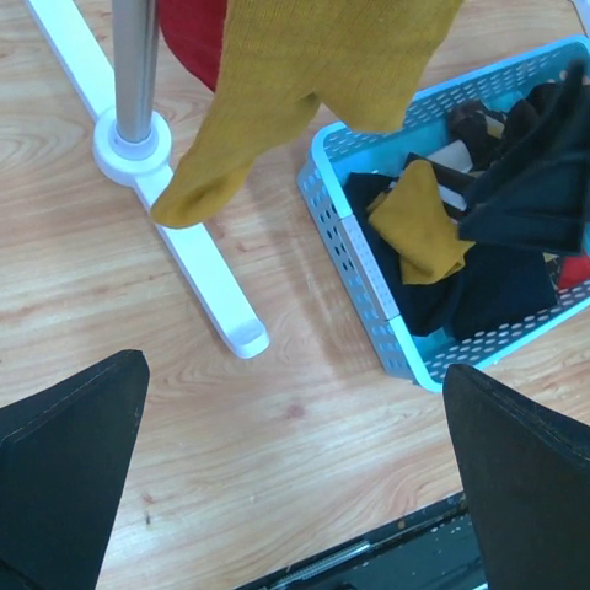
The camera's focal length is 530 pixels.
Q: Which side of centre, left or right, is the only one the part of the basket near (487, 85) is present in?
A: right
Q: To reach the basket near (487, 85) from the image centre, should the gripper move away from or towards the image's right edge?
A: towards
